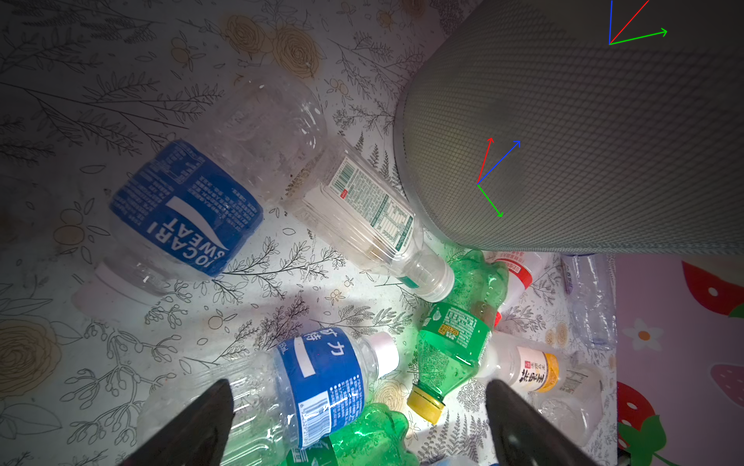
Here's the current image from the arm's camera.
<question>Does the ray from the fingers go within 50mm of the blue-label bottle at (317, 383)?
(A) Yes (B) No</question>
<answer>B</answer>
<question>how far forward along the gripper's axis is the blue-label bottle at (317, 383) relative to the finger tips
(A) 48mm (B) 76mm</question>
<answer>A</answer>
